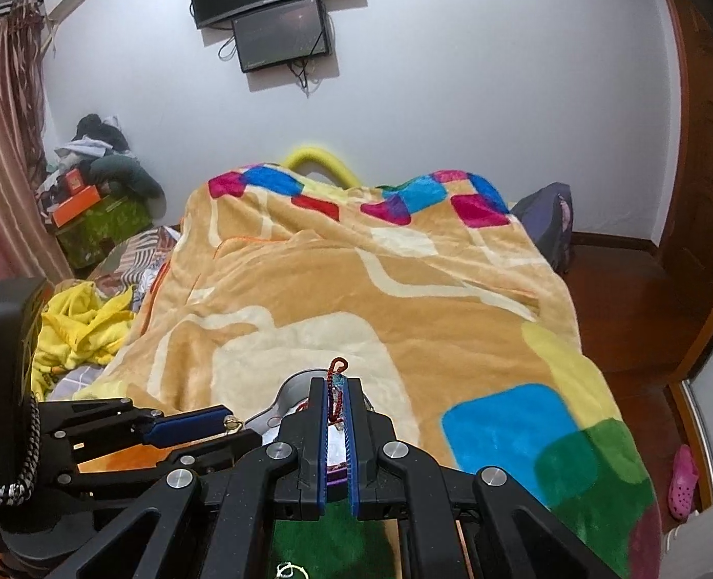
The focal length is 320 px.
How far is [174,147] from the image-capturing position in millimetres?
1366

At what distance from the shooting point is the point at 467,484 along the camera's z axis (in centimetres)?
6.7

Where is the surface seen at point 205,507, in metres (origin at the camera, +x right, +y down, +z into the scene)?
(-0.035, 0.052, 0.055)

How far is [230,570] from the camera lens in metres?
0.036

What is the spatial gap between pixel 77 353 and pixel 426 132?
4.798 ft

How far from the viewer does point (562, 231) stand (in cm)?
113.7

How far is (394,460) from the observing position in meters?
0.072

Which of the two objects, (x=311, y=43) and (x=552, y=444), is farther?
(x=311, y=43)

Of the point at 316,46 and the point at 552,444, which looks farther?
the point at 316,46

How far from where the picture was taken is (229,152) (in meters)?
1.390

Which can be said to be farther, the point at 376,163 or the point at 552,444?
the point at 376,163

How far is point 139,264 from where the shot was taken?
2.971 feet

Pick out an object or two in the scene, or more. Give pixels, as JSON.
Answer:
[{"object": "beaded red cord bracelet", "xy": [336, 381]}, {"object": "dark screen", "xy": [279, 33]}]

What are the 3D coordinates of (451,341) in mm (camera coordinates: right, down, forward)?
(87, 46, 278)

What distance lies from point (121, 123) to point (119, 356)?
170.5cm

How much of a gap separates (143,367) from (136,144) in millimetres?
1726

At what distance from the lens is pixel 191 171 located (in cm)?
145.5

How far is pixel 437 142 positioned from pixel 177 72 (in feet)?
4.318
